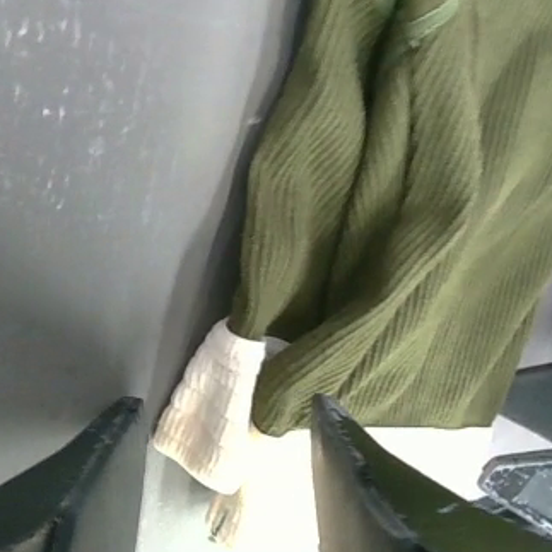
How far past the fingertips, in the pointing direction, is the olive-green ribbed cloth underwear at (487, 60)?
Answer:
70 mm
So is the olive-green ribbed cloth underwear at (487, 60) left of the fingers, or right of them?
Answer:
Right
